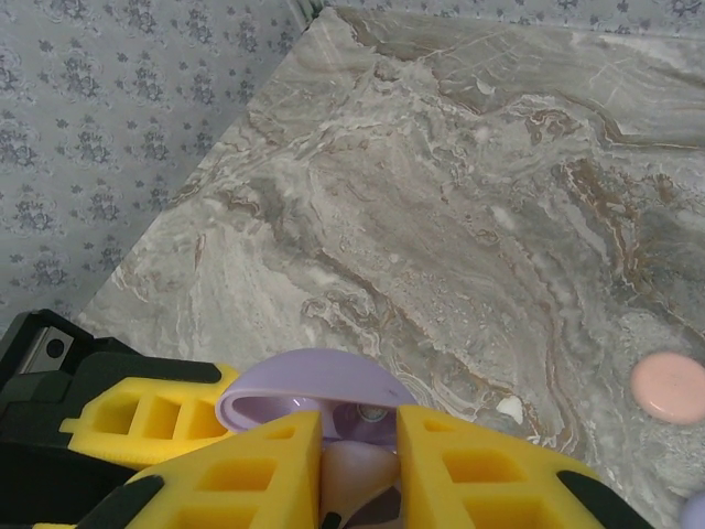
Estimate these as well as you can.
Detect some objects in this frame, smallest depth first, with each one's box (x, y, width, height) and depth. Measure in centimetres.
purple round object: [216, 348, 200, 99], 9.2 cm
pink round object: [631, 352, 74, 72], 29.9 cm

